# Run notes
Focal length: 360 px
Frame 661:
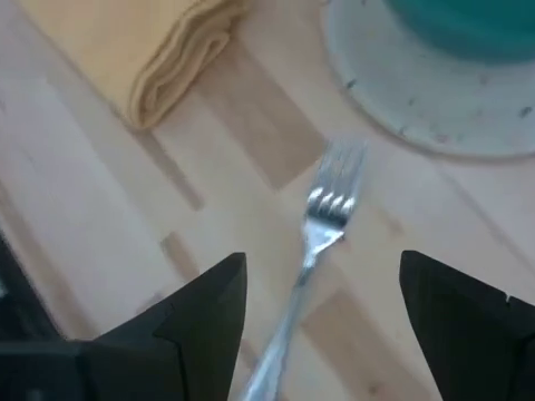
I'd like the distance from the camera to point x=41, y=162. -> 285 millimeters.
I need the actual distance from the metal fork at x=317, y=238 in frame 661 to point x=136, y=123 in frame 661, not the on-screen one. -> 145 millimeters.
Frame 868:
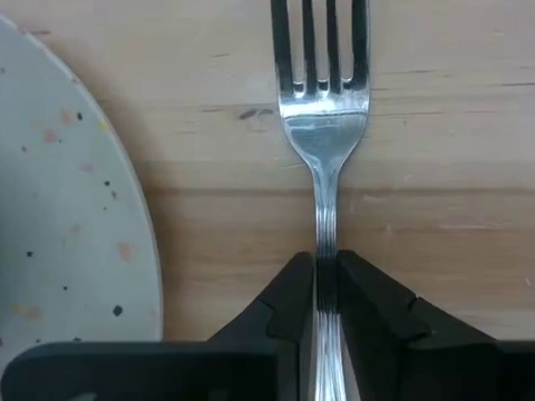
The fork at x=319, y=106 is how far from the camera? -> 98 millimeters.
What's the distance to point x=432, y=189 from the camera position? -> 101 millimeters.
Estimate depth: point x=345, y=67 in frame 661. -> 232 millimeters.
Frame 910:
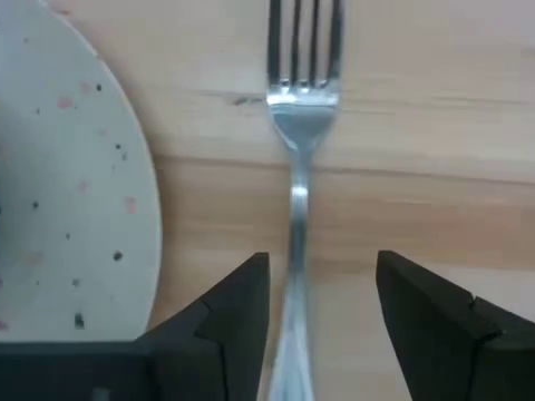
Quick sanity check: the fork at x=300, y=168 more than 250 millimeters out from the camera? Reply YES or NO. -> NO.
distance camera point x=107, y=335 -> 139 millimeters.
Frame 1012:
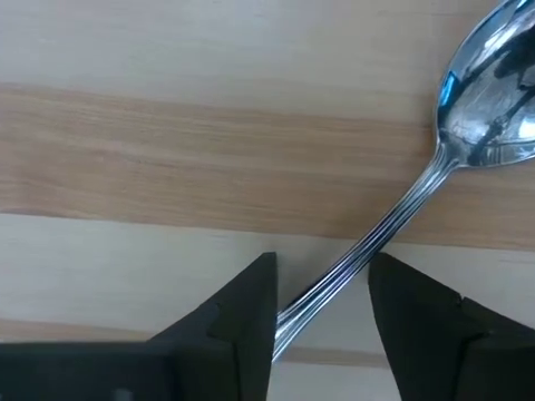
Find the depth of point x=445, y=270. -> 114 millimeters.
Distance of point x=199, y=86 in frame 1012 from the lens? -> 106 millimeters.
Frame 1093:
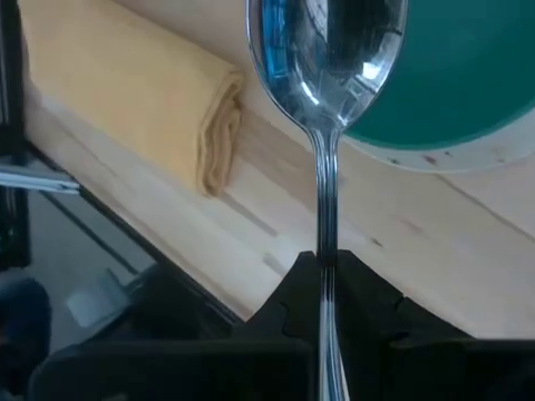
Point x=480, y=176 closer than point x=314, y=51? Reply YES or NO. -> NO.
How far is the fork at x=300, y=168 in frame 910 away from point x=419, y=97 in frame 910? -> 54 millimeters.
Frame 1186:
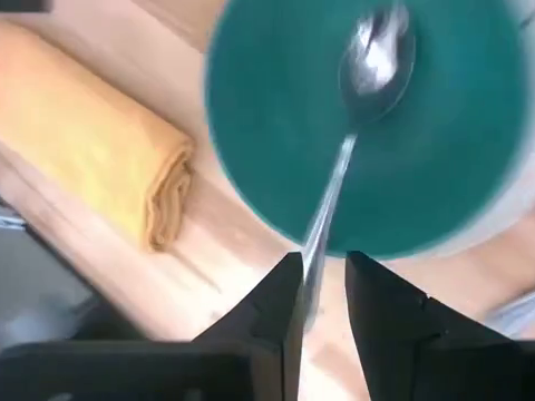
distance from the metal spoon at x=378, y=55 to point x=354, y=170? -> 61 millimeters.
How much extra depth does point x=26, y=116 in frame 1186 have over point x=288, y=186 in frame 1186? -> 126 millimeters.
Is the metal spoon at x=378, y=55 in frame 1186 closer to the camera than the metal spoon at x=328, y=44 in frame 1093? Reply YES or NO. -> NO.
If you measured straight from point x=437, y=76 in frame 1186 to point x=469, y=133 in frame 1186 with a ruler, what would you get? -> 36 millimeters.
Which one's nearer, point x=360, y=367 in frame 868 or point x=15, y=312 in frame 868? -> Point x=360, y=367 in frame 868.
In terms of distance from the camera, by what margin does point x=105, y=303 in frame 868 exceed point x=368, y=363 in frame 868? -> 34 millimeters.
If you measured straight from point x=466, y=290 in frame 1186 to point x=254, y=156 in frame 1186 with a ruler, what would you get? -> 167 millimeters.
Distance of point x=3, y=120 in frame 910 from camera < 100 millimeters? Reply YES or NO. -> NO.
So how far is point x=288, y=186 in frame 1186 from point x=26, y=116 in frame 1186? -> 259 millimeters.
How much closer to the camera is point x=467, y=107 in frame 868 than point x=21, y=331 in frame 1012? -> 30 millimeters.
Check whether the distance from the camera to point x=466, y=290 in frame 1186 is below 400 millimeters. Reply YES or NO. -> YES.
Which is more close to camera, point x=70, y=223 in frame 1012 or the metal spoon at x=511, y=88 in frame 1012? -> The metal spoon at x=511, y=88 in frame 1012.
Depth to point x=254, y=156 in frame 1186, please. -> 196 millimeters.
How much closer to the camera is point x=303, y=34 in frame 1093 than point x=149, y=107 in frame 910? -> 41 millimeters.
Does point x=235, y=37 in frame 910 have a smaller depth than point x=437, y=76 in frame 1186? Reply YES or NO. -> YES.
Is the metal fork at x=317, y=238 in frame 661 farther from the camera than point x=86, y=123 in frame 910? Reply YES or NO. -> YES.
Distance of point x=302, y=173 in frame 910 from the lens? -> 136 millimeters.
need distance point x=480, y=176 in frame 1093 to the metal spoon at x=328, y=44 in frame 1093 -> 184 millimeters.
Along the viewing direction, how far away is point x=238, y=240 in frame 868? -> 112 millimeters.
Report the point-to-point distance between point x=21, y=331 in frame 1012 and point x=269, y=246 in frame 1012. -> 91 millimeters.
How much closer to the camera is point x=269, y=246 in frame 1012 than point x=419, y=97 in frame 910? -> 21 millimeters.
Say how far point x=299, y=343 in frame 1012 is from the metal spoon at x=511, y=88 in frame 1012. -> 100 millimeters.
